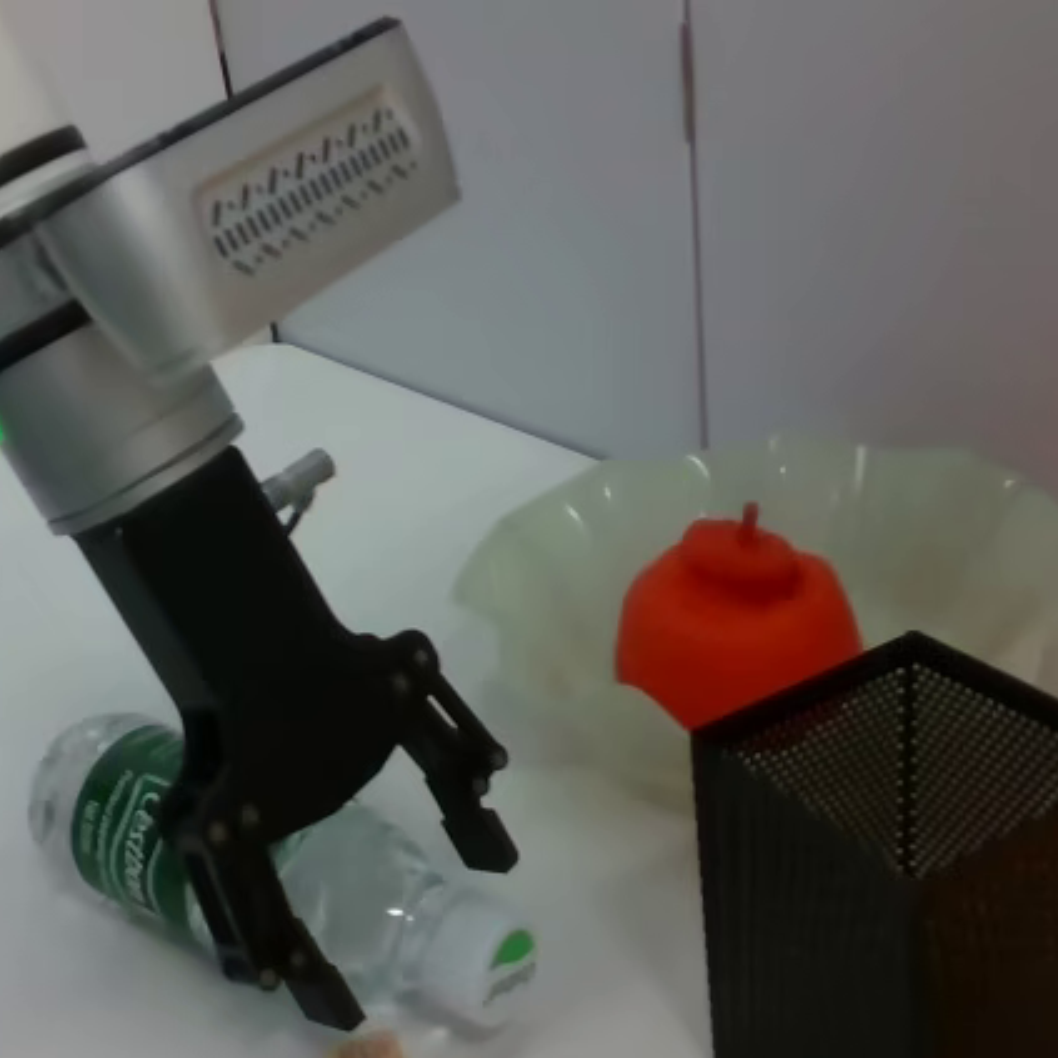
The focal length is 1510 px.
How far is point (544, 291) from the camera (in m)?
0.756
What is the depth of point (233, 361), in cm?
100.1
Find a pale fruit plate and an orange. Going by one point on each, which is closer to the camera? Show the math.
Pale fruit plate: at (574, 564), depth ≈ 59.5 cm
Orange: at (736, 629), depth ≈ 51.4 cm
Comparison: 51.4 < 59.5
Answer: orange
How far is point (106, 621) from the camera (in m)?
0.694
